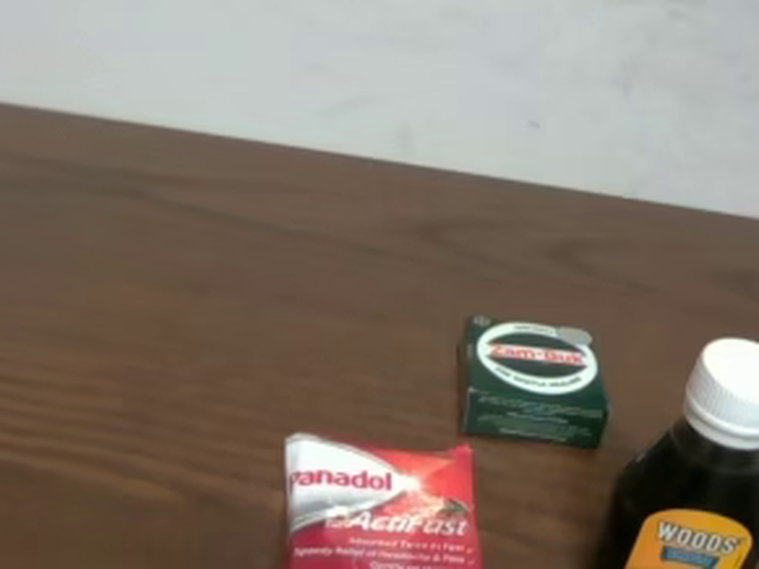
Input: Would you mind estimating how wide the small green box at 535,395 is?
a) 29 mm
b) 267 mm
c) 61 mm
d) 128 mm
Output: c
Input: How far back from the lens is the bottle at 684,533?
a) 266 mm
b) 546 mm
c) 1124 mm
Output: a
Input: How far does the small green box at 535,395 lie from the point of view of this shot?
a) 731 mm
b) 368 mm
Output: b
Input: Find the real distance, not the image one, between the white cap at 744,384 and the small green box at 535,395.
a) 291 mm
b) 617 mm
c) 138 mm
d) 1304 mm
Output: c
